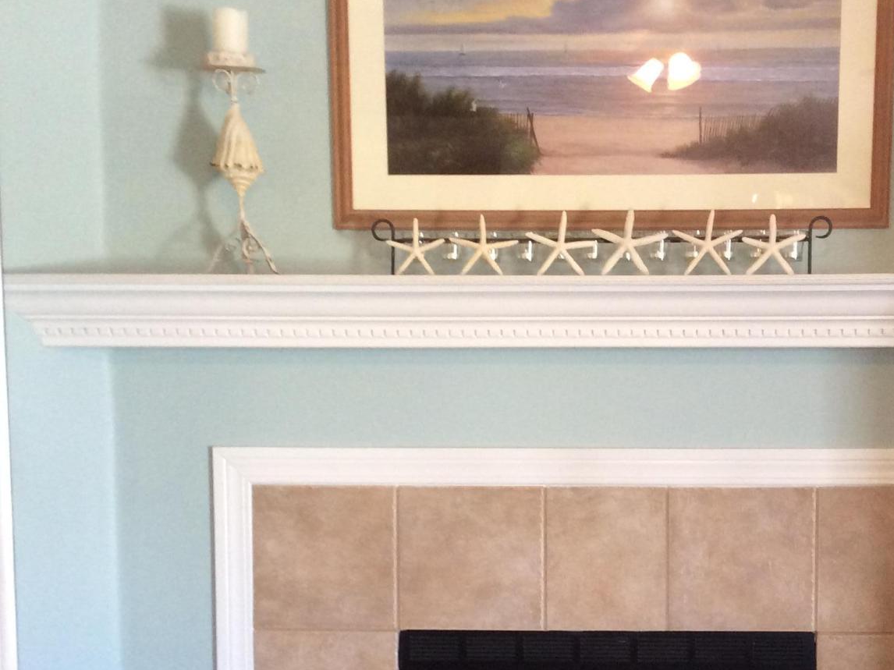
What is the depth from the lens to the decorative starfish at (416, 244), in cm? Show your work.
Edges: (394, 274), (443, 236)
Real span across the line of sight ≈ 13.3 cm
Span in the image = √((443 - 394)² + (274 - 236)²) = 62 px
Focal length ≈ 1440 px
Distance from the camera = focal length · real span / span in the image = 1440 · 13.3 / 62 = 308.9 cm
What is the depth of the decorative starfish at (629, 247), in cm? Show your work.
Edges: (593, 232), (665, 232)
Real span across the line of sight ≈ 15.5 cm
Span in the image = 665 - 593 = 72 px
Distance from the camera = focal length · real span / span in the image = 1440 · 15.5 / 72 = 310.0 cm
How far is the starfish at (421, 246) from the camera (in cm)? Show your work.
Edges: (394, 274), (443, 237)
Real span across the line of sight ≈ 13.3 cm
Span in the image = √((443 - 394)² + (274 - 237)²) = 61 px
Distance from the camera = focal length · real span / span in the image = 1440 · 13.3 / 61 = 314.0 cm
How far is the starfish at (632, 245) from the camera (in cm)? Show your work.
Edges: (592, 231), (665, 231)
Real span across the line of sight ≈ 15.6 cm
Span in the image = 665 - 592 = 73 px
Distance from the camera = focal length · real span / span in the image = 1440 · 15.6 / 73 = 307.7 cm
